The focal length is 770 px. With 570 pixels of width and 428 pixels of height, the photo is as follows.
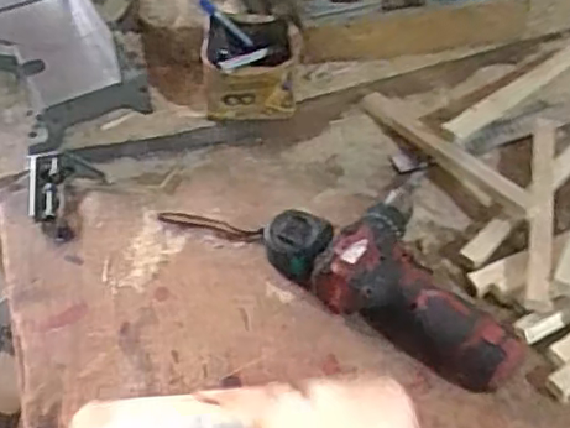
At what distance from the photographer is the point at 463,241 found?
2.497 feet

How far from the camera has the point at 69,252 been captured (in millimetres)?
787

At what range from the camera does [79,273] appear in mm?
768

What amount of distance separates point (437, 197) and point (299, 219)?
0.150m

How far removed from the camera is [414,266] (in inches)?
28.21

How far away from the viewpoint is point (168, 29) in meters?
0.983

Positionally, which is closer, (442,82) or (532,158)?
(532,158)

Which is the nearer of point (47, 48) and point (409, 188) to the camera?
point (409, 188)

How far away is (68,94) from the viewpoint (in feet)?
2.827

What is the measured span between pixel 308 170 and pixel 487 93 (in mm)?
223

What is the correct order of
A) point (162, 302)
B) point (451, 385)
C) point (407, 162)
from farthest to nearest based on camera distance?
point (407, 162) → point (162, 302) → point (451, 385)

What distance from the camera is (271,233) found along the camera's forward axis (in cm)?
74.5

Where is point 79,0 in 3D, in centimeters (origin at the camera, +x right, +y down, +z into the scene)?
(-25.9, -26.9, 93.9)

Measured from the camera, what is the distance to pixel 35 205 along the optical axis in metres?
0.834

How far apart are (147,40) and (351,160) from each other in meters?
0.325

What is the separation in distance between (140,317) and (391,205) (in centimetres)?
26.5

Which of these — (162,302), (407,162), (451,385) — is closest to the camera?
(451,385)

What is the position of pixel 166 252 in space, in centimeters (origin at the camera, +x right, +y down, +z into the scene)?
(-12.1, 4.0, 78.1)

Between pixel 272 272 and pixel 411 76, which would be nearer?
pixel 272 272

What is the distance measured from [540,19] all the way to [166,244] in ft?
1.693

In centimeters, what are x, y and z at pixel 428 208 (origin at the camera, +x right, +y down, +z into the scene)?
(14.4, -0.6, 78.7)

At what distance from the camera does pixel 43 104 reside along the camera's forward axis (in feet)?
2.876

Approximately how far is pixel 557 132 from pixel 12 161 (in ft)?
2.012
